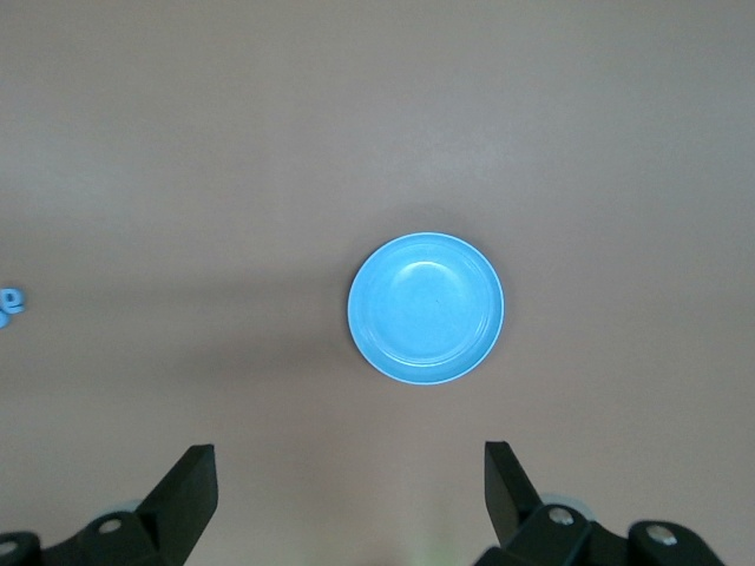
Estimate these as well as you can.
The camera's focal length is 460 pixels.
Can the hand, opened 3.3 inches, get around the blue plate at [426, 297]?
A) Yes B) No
B)
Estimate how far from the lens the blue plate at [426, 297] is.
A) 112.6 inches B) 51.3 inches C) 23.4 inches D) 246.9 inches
C)
